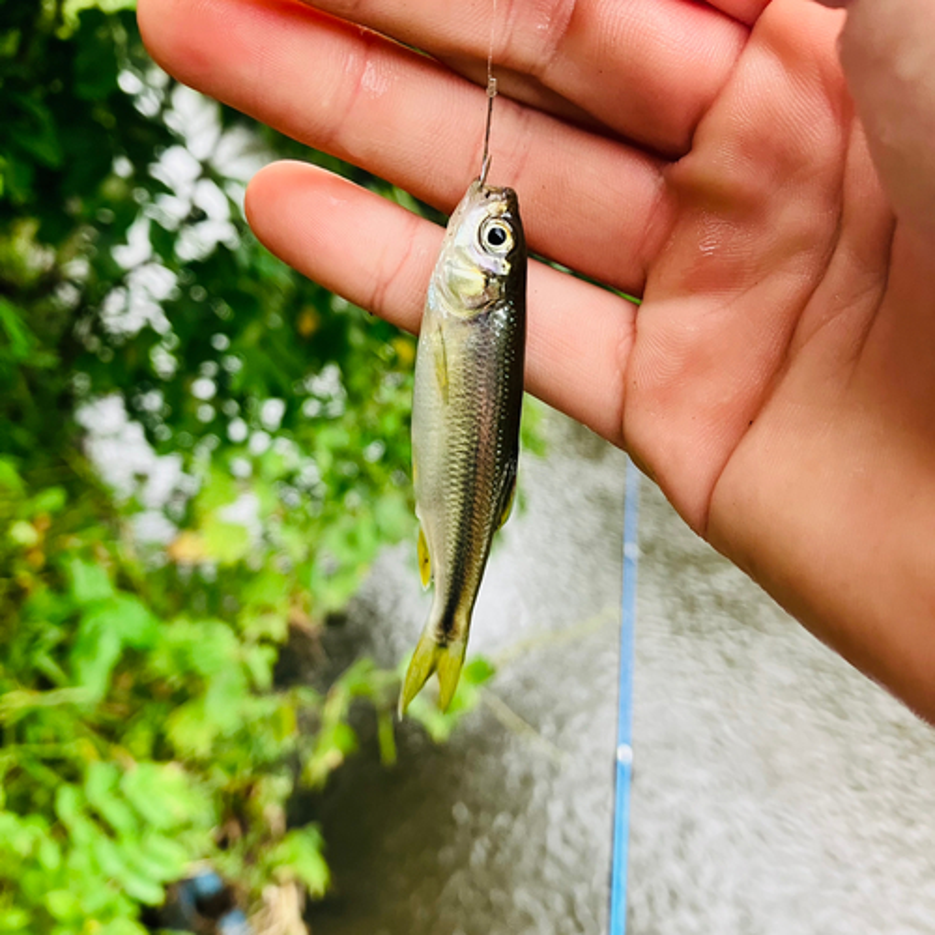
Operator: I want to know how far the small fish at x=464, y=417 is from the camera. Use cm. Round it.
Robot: About 14cm
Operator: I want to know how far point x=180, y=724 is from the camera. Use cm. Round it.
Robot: About 20cm
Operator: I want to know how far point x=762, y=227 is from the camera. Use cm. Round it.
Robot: About 15cm
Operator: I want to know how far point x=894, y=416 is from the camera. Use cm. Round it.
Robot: About 13cm
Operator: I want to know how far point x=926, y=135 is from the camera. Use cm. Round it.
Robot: About 11cm
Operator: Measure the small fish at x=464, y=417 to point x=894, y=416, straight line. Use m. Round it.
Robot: About 0.06m
